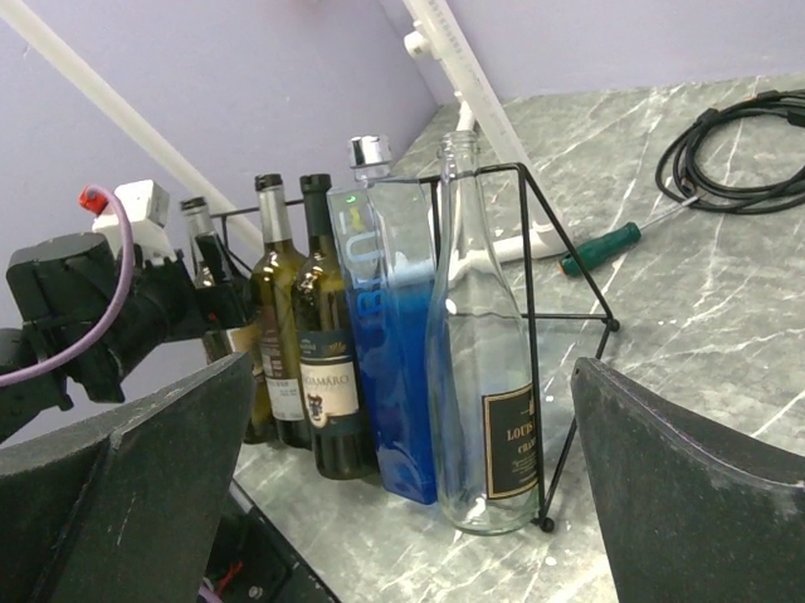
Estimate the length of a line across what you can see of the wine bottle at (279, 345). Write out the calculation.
True span ≈ 28.5 cm
Edge pixels: (273, 173), (283, 442)
Span in pixels = √((283 − 273)² + (442 − 173)²) = 269 px
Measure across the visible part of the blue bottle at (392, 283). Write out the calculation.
True span ≈ 31.0 cm
Edge pixels: (366, 135), (431, 501)
Span in pixels = √((431 − 366)² + (501 − 135)²) = 372 px
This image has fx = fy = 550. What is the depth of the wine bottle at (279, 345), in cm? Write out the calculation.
Depth = focal length × true span / span in pixels = 550 × 28.5 / 269 = 58.3 cm
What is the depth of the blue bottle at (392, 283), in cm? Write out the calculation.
Depth = focal length × true span / span in pixels = 550 × 31.0 / 372 = 45.8 cm
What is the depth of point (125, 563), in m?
0.088
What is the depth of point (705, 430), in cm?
9.2
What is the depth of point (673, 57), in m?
0.669
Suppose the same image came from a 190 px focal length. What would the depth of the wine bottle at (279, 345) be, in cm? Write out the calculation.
Depth = focal length × true span / span in pixels = 190 × 28.5 / 269 = 20.1 cm
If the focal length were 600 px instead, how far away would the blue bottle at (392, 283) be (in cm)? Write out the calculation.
Depth = focal length × true span / span in pixels = 600 × 31.0 / 372 = 50.0 cm
